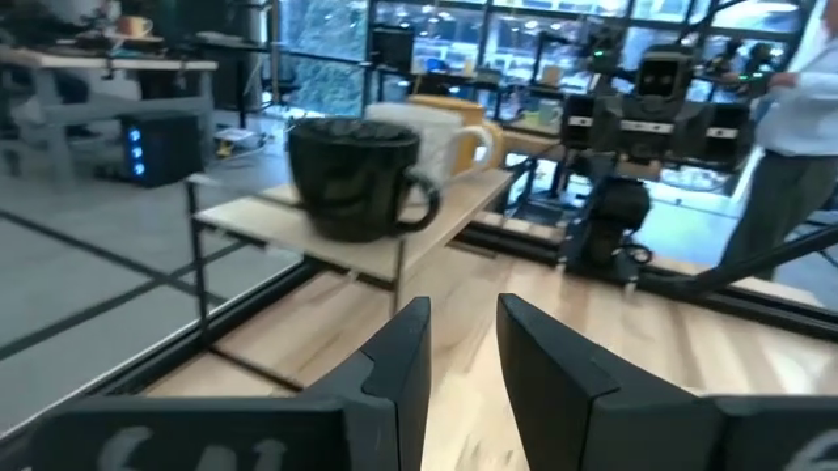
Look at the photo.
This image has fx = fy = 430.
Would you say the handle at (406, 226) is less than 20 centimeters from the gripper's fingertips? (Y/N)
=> N.
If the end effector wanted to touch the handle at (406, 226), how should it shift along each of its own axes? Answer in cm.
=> 2.5 to the left, 5.4 down, 23.5 forward
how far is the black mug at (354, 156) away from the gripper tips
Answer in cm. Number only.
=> 21.9
